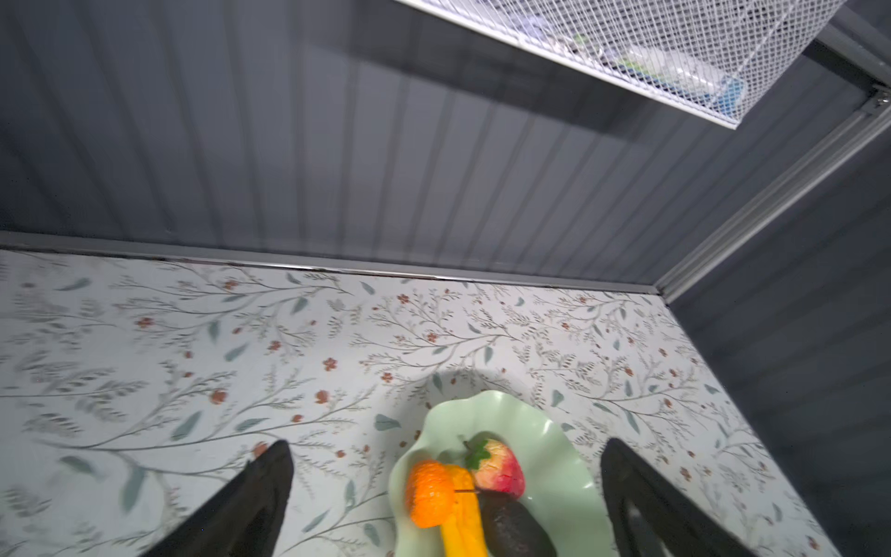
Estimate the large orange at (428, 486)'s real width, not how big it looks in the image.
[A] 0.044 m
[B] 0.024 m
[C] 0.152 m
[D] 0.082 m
[A]
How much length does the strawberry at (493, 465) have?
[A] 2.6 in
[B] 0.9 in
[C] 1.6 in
[A]
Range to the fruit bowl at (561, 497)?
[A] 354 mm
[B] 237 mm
[A]
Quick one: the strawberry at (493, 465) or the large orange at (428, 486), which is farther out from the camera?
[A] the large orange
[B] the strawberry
[B]
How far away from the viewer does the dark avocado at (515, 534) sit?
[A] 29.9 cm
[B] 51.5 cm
[A]
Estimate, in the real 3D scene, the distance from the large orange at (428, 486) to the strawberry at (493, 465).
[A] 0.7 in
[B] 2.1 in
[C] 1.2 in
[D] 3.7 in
[D]
